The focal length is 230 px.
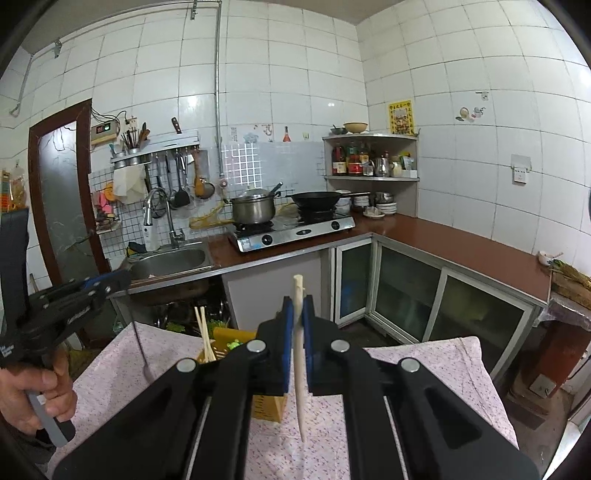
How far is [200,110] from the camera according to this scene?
4.017ft

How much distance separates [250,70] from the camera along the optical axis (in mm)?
1272

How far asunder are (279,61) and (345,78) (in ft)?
2.070

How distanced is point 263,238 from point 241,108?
95.3 cm

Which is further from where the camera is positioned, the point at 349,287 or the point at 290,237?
the point at 349,287

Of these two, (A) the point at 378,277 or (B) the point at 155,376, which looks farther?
(A) the point at 378,277

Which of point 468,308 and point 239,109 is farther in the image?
point 239,109

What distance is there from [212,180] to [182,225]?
0.354 metres

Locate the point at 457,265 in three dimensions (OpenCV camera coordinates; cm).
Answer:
(73.9, 10.5, 85.2)

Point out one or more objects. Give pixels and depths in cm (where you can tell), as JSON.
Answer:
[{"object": "pale chopstick", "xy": [300, 369]}, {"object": "holder", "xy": [267, 405], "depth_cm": 31.2}]

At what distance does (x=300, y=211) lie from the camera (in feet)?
4.679

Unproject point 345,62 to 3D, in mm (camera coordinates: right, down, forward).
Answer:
(455, -1646, 1567)

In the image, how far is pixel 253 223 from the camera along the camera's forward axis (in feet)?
3.980

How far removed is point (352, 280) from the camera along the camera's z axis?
1.422 meters

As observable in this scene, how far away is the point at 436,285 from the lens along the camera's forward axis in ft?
3.299

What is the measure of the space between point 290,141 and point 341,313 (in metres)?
1.281

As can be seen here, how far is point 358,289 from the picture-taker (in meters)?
1.478

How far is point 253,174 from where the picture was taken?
4.978 feet
